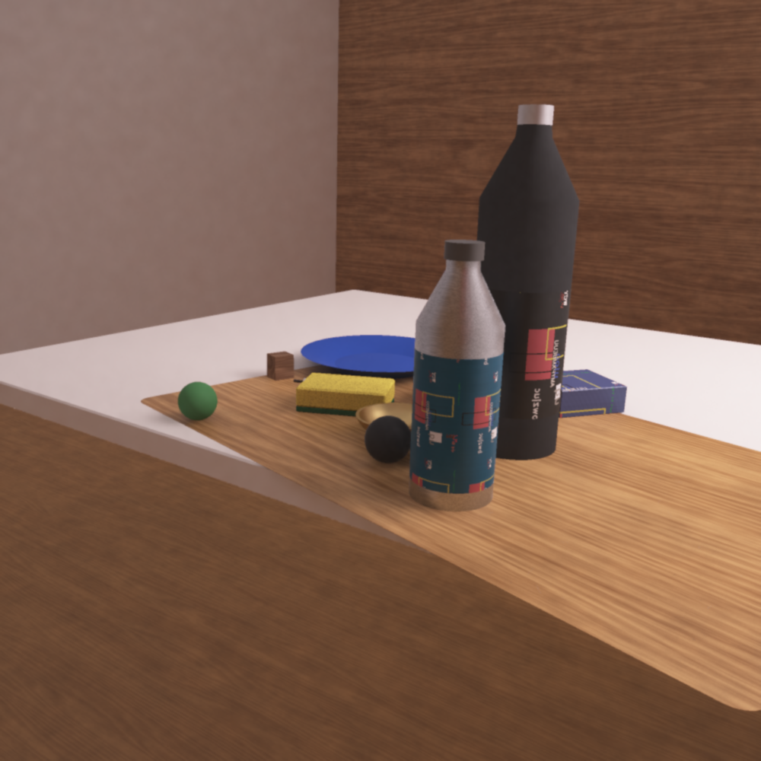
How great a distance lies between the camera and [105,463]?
2347 millimetres

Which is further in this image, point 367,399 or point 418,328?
point 367,399

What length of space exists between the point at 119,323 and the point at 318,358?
108.24 inches

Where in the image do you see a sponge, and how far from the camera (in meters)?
[342, 393], 0.804 meters

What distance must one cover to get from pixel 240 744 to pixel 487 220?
97.3 centimetres

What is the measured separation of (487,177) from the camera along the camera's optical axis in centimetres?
406.3

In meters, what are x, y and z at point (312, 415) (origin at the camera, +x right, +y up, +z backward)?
(-0.072, -0.038, -0.808)

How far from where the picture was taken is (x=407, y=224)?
440.4 centimetres

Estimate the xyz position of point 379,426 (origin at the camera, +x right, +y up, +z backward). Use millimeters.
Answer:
(-1, -40, -666)

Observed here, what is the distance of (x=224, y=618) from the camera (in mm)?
1566

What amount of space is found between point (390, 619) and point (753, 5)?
10.092ft

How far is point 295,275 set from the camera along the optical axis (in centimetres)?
446.1

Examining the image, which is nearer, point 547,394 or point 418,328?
point 418,328

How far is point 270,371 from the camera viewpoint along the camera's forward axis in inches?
37.12

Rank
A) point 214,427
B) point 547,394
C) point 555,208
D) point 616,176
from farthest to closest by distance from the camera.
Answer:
point 616,176
point 214,427
point 547,394
point 555,208

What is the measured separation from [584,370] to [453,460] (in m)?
0.379

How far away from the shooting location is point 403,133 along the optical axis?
429.4 cm

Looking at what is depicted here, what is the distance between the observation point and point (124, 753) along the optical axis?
3.942ft
